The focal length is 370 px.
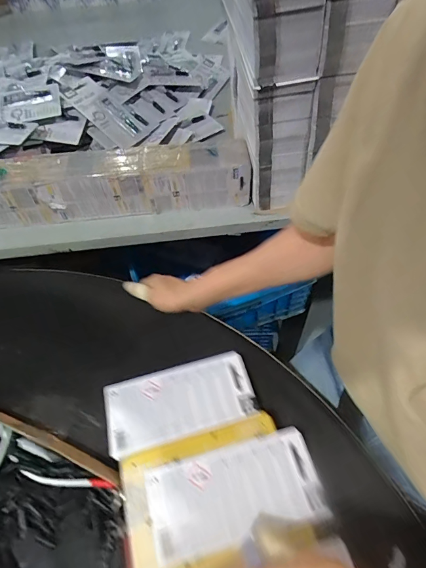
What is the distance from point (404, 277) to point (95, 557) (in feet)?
1.229

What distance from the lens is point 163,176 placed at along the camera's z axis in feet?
1.848

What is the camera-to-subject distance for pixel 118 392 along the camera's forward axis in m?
0.425

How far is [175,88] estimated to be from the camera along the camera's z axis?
815 mm

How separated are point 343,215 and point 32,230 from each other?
51.4cm

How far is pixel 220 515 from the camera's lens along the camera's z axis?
0.338 meters

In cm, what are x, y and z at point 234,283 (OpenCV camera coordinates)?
(2.8, 0.0, 47.5)

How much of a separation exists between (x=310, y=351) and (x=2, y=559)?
0.430m

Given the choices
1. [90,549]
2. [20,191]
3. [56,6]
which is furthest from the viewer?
[56,6]

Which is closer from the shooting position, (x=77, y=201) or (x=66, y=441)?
(x=66, y=441)

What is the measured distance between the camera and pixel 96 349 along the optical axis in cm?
49.6

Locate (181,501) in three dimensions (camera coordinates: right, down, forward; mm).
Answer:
(-30, 204, 345)

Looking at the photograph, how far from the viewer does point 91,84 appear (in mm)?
714

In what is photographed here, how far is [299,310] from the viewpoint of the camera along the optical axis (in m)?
0.836

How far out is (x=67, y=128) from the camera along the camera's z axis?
70.1cm

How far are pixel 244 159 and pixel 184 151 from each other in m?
0.096

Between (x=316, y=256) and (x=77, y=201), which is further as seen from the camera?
(x=77, y=201)

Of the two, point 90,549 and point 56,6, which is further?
point 56,6

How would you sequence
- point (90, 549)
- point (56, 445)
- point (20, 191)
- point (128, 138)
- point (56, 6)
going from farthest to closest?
point (56, 6)
point (128, 138)
point (20, 191)
point (56, 445)
point (90, 549)

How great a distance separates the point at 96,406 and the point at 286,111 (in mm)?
448

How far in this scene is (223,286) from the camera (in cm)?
48.1

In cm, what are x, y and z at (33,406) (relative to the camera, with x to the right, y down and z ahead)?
(-22.0, 15.0, 45.0)

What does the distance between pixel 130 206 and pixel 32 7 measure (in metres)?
1.038
